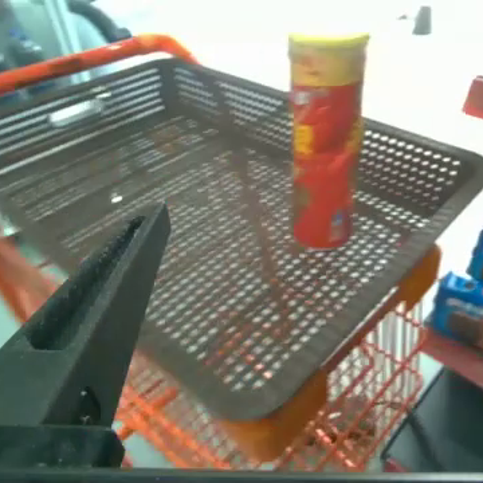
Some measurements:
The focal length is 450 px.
Would a 2 centimetres slot accommodate the can widthwise? True or false?
=> false
What distance is the basket from the camera at? Round it. Say it as you would aloud.
=> fifty-nine centimetres
the depth at the can? Round it. Say it as you would aloud.
=> thirty-six centimetres
